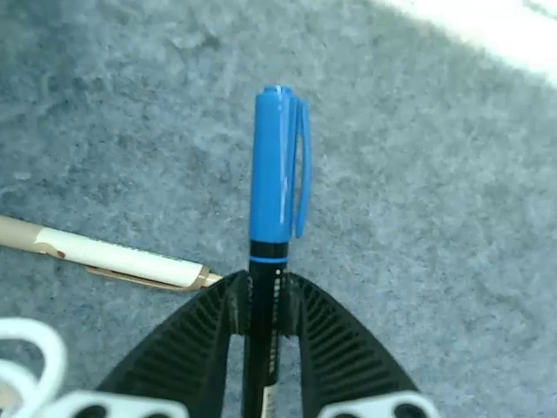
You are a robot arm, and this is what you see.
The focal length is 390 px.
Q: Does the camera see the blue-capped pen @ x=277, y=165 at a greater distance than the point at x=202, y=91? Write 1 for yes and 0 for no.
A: 0
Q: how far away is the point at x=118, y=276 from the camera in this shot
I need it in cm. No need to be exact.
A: 16 centimeters
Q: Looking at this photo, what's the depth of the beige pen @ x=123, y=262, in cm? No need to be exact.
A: 16 centimeters
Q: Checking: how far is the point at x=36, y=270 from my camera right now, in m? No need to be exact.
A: 0.17 meters
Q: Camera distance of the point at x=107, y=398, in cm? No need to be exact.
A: 7 centimeters
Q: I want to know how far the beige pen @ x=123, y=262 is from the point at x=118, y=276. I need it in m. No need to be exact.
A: 0.01 meters
